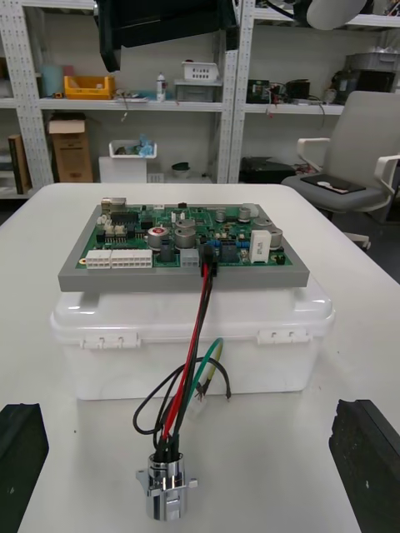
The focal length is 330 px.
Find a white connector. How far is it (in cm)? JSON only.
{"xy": [93, 260], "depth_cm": 25.6}
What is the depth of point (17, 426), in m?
0.088
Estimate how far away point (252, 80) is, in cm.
230.8
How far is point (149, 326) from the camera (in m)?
0.274
